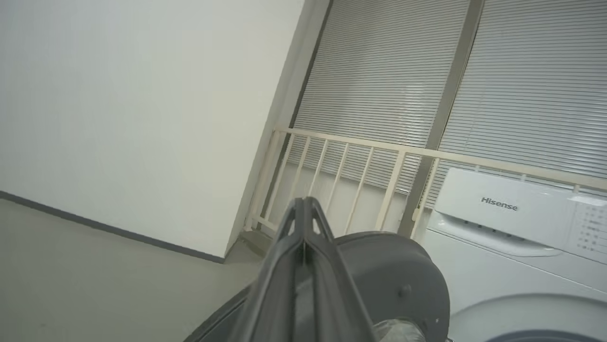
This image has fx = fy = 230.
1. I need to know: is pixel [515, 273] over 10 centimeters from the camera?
yes
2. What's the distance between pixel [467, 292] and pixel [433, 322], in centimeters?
14 centimeters
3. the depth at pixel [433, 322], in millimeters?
287 millimeters
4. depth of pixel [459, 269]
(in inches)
15 inches
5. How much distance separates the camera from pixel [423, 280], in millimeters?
244 millimeters
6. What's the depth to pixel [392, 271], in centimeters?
21 centimeters
